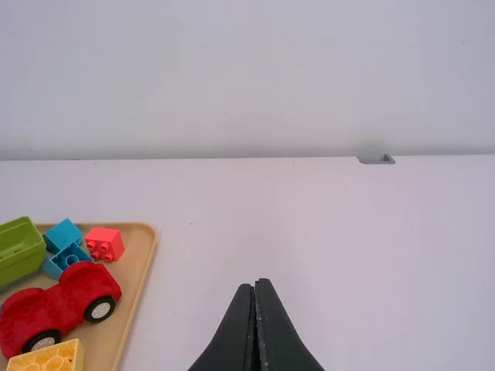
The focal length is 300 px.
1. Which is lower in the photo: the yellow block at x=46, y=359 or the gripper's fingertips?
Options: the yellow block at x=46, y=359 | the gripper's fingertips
the yellow block at x=46, y=359
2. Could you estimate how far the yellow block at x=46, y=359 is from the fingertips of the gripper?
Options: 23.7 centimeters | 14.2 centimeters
23.7 centimeters
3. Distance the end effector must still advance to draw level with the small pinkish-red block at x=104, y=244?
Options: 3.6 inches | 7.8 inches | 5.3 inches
7.8 inches
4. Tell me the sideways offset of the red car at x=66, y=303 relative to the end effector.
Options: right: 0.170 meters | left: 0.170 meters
left: 0.170 meters
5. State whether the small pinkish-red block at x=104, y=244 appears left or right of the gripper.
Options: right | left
left
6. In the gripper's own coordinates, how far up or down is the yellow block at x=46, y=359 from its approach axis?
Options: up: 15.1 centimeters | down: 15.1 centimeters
down: 15.1 centimeters
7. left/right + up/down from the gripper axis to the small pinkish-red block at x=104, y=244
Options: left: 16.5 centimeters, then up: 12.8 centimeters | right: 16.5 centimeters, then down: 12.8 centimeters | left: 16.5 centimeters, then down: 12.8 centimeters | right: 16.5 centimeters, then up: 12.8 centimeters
left: 16.5 centimeters, then down: 12.8 centimeters
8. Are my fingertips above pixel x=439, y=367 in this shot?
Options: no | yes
yes
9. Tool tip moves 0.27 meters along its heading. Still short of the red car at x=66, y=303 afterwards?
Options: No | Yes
No
